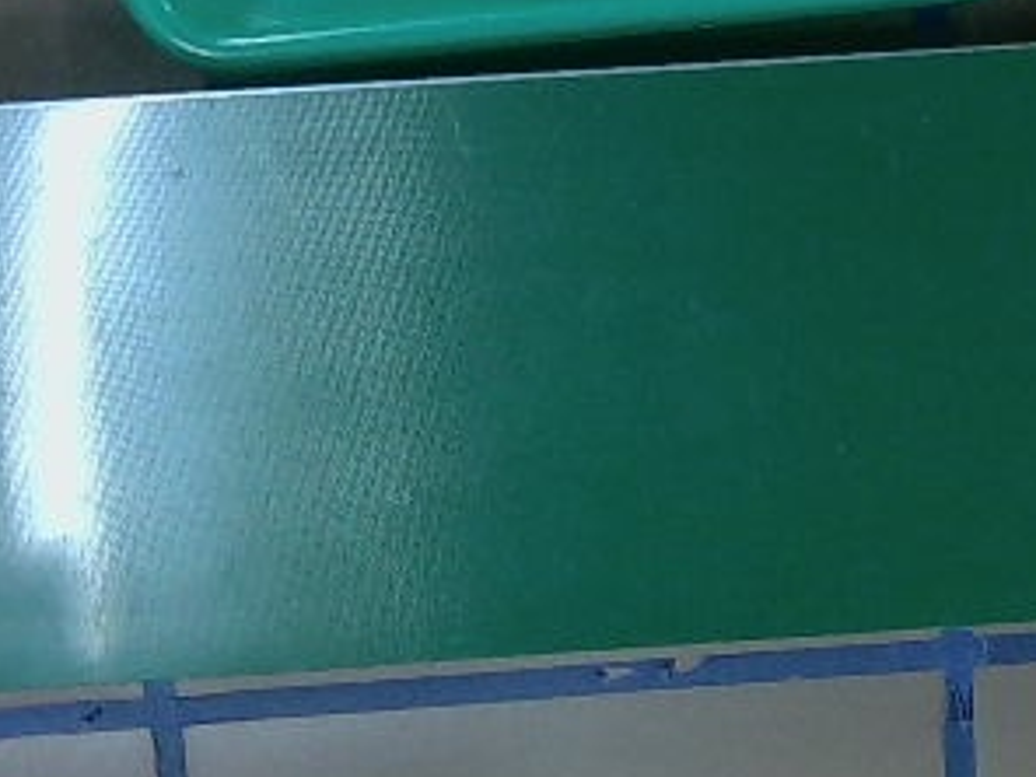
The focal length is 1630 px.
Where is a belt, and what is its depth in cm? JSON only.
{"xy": [680, 383], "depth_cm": 41.0}
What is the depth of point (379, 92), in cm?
39.6
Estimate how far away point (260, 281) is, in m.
0.403
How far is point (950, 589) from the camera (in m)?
0.420
